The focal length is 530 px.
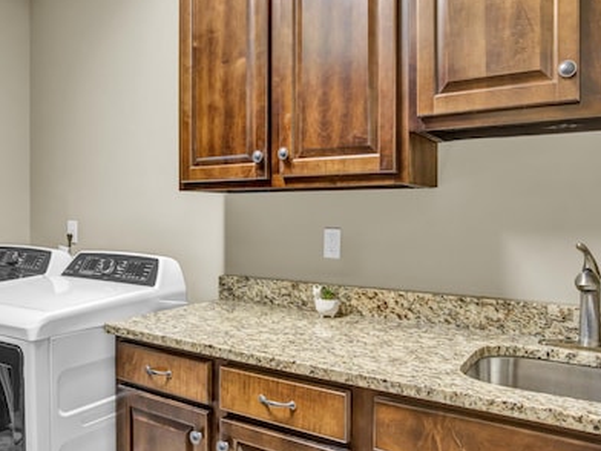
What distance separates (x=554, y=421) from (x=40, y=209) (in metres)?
2.88

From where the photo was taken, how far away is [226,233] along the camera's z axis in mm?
2280

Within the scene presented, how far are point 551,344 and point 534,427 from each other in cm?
50

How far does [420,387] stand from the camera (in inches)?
46.2

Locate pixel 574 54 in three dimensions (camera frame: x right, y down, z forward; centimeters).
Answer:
(63, -39, 126)

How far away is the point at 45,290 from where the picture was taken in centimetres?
200

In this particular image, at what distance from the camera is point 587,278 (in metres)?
1.45

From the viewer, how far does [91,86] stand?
9.13ft

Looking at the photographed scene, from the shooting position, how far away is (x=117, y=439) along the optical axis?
1762mm

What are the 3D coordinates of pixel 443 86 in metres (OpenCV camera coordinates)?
(0.37, -0.37, 1.42)

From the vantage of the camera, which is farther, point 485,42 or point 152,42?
point 152,42

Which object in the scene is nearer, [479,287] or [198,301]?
[479,287]

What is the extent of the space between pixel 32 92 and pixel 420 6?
8.32ft

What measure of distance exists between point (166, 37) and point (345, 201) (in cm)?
123

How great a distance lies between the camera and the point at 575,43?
1.26 m

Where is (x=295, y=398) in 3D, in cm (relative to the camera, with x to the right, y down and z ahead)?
(-2, 44, 137)

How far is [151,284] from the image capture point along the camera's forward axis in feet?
6.89

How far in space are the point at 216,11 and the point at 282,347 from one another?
1.14m

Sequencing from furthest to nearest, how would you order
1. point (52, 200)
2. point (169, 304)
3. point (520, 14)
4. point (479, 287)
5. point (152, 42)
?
point (52, 200) → point (152, 42) → point (169, 304) → point (479, 287) → point (520, 14)

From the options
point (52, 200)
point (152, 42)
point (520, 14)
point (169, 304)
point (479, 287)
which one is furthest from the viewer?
point (52, 200)

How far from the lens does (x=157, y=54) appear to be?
2.50 meters

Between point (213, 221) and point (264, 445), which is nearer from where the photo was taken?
point (264, 445)

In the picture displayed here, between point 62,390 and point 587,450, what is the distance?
1.46 meters
